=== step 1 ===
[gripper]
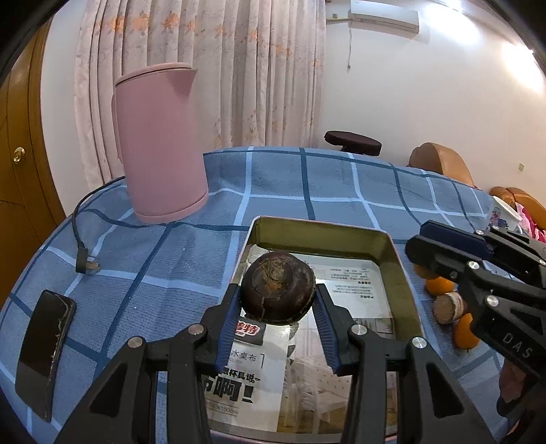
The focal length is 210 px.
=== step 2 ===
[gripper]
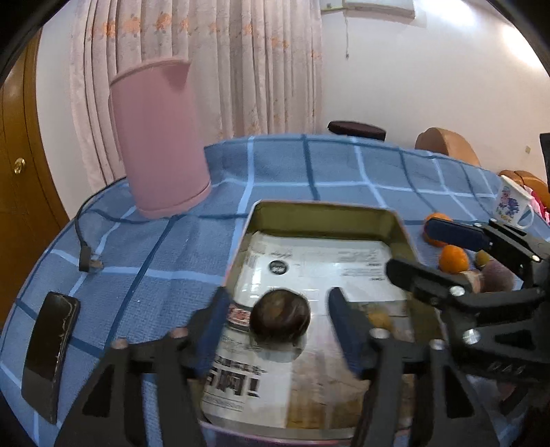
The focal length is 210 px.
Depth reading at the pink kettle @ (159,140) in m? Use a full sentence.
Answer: The pink kettle @ (159,140) sits 0.224 m from the camera.
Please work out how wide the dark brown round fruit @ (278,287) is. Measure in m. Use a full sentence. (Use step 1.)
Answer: The real-world width of the dark brown round fruit @ (278,287) is close to 0.039 m.
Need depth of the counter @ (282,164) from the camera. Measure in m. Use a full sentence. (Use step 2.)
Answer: The counter @ (282,164) has a depth from the camera of 0.364 m.
